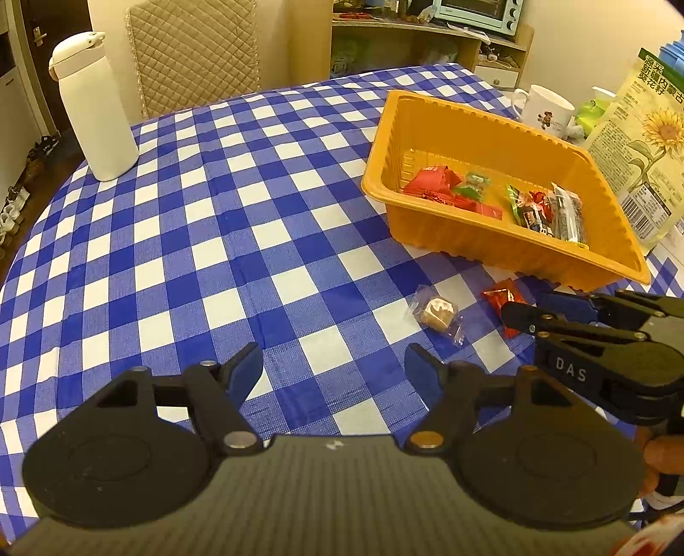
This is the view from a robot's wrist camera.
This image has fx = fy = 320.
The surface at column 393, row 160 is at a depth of 0.261 m.
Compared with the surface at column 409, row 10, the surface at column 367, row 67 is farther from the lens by 0.308 m.
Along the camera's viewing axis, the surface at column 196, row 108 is 0.406 m out.
